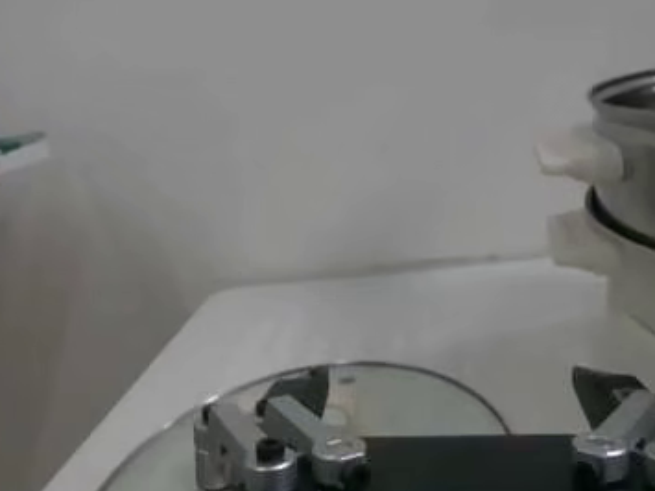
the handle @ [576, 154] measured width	5 centimetres
